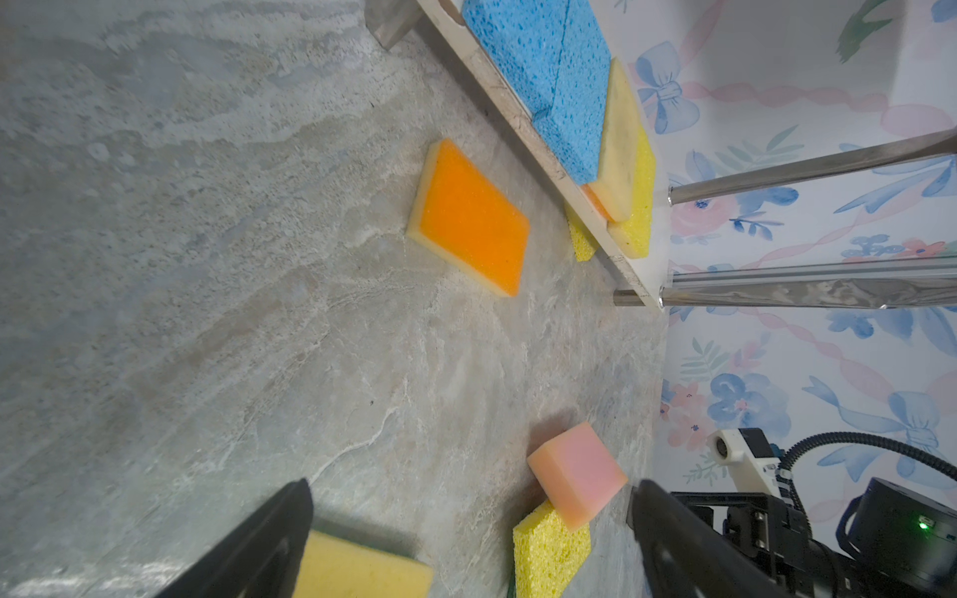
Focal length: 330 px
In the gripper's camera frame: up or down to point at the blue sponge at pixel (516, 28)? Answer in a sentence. To face the blue sponge at pixel (516, 28) head-on, the arm should shift in its camera frame up.
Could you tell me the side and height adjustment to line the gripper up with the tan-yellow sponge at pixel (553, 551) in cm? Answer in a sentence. For a straight-on approach to the tan-yellow sponge at pixel (553, 551), shift the end effector 8.0 cm to the right and 24.4 cm down.
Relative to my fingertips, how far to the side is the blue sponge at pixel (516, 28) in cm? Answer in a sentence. Taken left-right from the claw, the blue sponge at pixel (516, 28) is located 3.0 cm to the right.
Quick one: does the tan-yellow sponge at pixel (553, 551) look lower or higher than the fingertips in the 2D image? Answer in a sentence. In the 2D image, the tan-yellow sponge at pixel (553, 551) appears lower than the fingertips.
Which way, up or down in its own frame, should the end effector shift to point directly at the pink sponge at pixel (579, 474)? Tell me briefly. Shift down.
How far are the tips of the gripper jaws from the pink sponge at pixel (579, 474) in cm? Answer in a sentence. Distance from the claw tips to the pink sponge at pixel (579, 474) is estimated at 27.7 cm.
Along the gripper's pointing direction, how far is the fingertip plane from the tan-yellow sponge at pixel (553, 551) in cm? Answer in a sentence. Only counting the approach direction, the tan-yellow sponge at pixel (553, 551) is forward of the fingertip plane by 12.2 cm.
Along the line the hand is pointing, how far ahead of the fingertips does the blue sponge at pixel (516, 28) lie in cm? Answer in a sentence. The forward distance from the fingertips along the gripper's axis to the blue sponge at pixel (516, 28) is 18.0 cm.
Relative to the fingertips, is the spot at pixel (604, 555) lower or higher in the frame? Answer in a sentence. In the frame, the spot at pixel (604, 555) appears lower than the fingertips.
